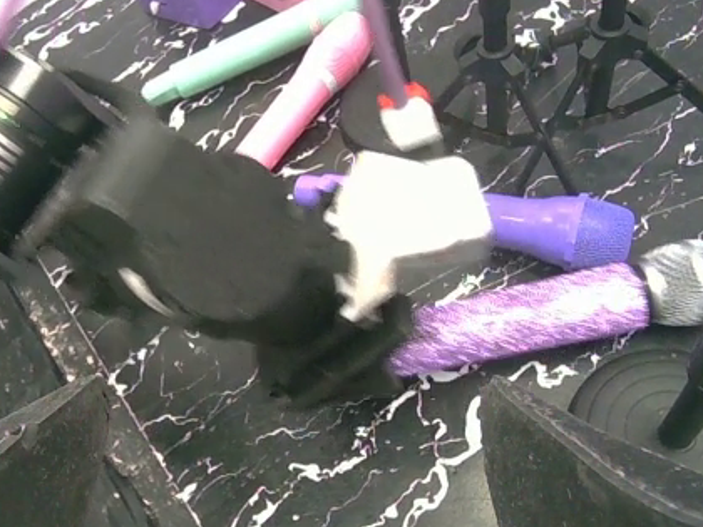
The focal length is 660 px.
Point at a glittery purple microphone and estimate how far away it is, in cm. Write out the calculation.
Pixel: (685, 283)
Endpoints: (560, 276), (572, 343)
Size in the image = sqrt((572 - 560)**2 + (343 - 276)**2) = 68 px
Real size ~ 4.1 cm
Distance from the camera = focal length * real size / size in the image = 660 * 4.1 / 68 = 39.8 cm
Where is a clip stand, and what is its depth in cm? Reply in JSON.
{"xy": [615, 35], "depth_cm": 39.0}
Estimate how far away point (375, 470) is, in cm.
40.8
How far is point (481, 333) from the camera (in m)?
0.39
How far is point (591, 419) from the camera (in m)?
0.37
